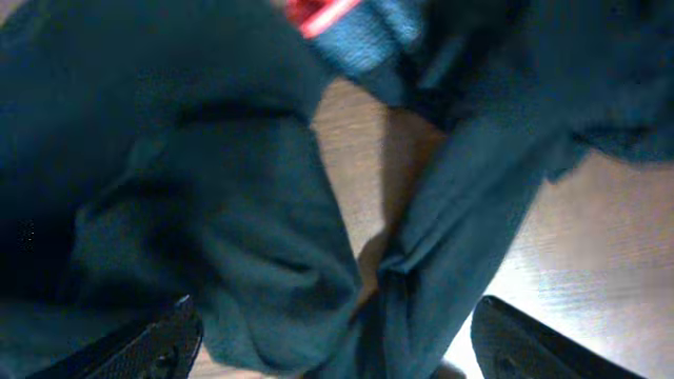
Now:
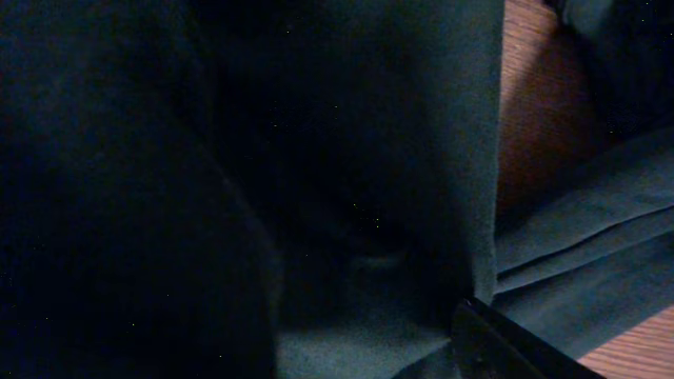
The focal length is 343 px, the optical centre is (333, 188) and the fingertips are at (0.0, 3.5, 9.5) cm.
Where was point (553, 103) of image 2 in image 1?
[411, 138]
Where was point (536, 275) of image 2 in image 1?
[433, 240]
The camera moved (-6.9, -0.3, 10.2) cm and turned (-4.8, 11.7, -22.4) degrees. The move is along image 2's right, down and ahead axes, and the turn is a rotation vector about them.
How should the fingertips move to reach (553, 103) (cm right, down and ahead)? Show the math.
In image 1: (411, 138)
Lens distortion: small
With the camera's turn undone = (411, 138) rotated by (4.8, -11.7, 22.4) degrees = (360, 131)
Parallax in x = 360 - 553 = -193 px
Pixels from centre = 360 - 333 = 27 px
Depth = (focal length · move right - pixels from centre · move ahead) / parallax = (343 · (-6.9) - 27 · 10.2) / (-193) = (-2366.7 - 275.4) / (-193) = -2642.1 / (-193) = 13.7 cm
Right of the camera = (x - centre x) · depth / focal length = (553 - 333) · 13.7 / 343 = 8.8 cm
Down from the camera = (y - centre y) · depth / focal length = (103 - 188) · 13.7 / 343 = -3.4 cm
Offset = (right, down, depth) - fingertips = (8.8, -3.4, 13.7) - (0.0, 3.5, 9.5) = (8.8, -6.9, 4.2) cm
Between the fingers? no
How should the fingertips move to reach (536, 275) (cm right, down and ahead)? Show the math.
In image 1: (433, 240)
Lens distortion: small
With the camera's turn undone = (433, 240) rotated by (4.8, -11.7, 22.4) degrees = (341, 230)
Parallax in x = 341 - 536 = -195 px
Pixels from centre = 341 - 333 = 8 px
Depth = (focal length · move right - pixels from centre · move ahead) / parallax = (343 · (-6.9) - 8 · 10.2) / (-195) = (-2366.7 - 81.6) / (-195) = -2448.3 / (-195) = 12.6 cm
Right of the camera = (x - centre x) · depth / focal length = (536 - 333) · 12.6 / 343 = 7.5 cm
Down from the camera = (y - centre y) · depth / focal length = (275 - 188) · 12.6 / 343 = 3.2 cm
Offset = (right, down, depth) - fingertips = (7.5, 3.2, 12.6) - (0.0, 3.5, 9.5) = (7.5, -0.3, 3.1) cm
Between the fingers? no
